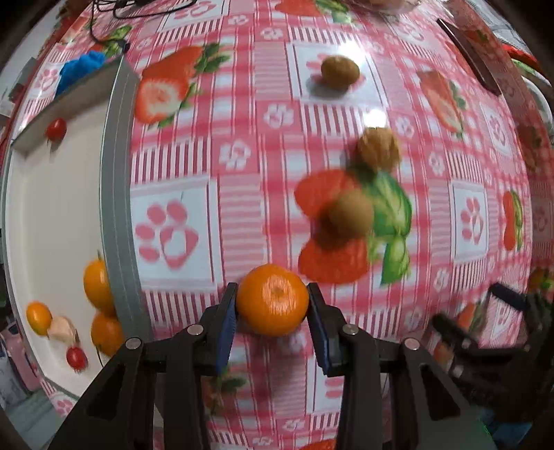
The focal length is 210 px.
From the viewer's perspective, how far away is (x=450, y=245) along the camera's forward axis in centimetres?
12.8

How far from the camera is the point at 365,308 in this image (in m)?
0.13

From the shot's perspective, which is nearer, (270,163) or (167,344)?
(167,344)

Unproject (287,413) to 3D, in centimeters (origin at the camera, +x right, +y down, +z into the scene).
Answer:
(1.3, 14.2, 12.7)

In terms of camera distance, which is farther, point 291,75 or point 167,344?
point 291,75

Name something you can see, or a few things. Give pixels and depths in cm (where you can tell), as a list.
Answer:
- white tray (55, 215)
- dark flat box (467, 55)
- garlic clove (62, 328)
- blue cloth (81, 68)
- pink strawberry-print tablecloth (242, 193): 12.3 cm
- orange mandarin (272, 299): 10.0 cm

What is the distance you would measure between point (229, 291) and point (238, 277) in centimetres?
1.4

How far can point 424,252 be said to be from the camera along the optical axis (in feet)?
0.42

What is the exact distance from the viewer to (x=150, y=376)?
6.0 cm

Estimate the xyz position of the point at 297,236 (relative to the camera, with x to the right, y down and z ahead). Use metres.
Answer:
(0.015, 0.000, 0.124)

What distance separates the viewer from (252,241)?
12.3cm

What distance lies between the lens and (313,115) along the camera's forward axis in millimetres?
123

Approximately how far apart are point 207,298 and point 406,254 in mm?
136

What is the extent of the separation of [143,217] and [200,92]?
0.315 ft

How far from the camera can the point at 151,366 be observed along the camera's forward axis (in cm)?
6.3

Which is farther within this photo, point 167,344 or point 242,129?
point 242,129

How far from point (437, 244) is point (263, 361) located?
154 mm

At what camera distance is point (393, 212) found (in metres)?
0.13
